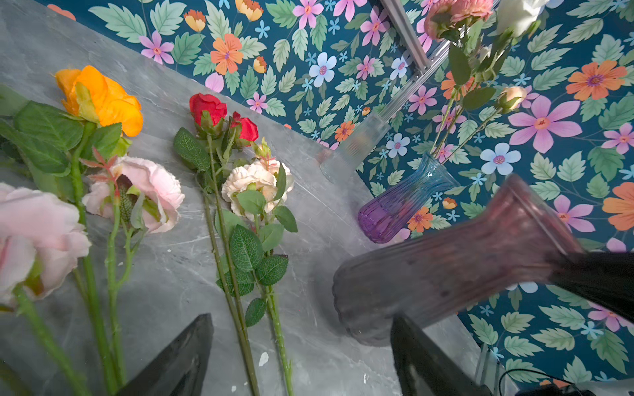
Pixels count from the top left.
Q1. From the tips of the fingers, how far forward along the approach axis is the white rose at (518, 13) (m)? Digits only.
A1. 0.291

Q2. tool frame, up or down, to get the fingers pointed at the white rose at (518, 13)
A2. up

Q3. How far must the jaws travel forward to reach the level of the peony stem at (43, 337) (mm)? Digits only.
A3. 26

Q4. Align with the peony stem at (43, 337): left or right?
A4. left

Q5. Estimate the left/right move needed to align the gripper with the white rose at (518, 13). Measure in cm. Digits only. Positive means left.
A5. -28.0

